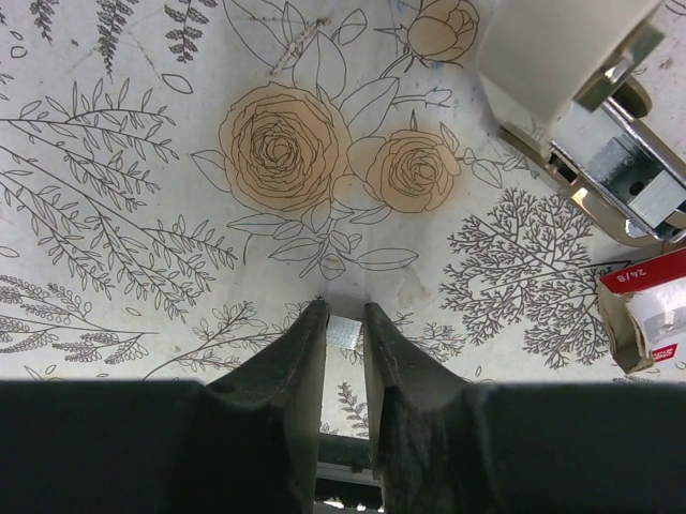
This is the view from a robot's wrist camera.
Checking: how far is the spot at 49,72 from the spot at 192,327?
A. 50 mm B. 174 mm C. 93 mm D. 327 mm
C

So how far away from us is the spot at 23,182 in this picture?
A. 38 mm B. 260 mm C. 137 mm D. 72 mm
C

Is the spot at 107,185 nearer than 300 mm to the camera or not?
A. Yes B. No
A

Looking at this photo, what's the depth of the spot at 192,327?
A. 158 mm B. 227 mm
A

